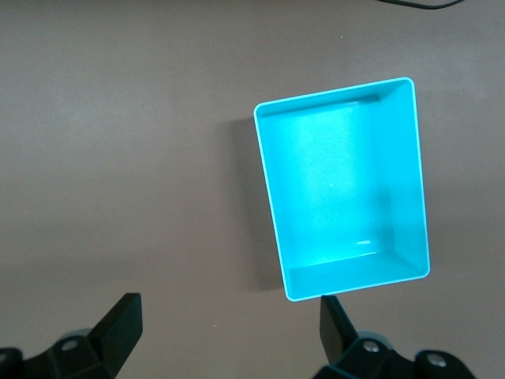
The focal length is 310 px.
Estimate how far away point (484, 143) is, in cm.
56.7
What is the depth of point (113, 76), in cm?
53.7
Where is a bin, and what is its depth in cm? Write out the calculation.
Position in the image: (339, 181)
Edges: (270, 203), (422, 176)
Size in the image = √((422 − 270)² + (203 − 176)²) = 154 px
Physical size ≈ 25.8 cm
Distance from the camera = focal length × physical size ÷ size in the image = 310 × 25.8 ÷ 154 = 51.9 cm
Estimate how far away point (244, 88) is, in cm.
54.4
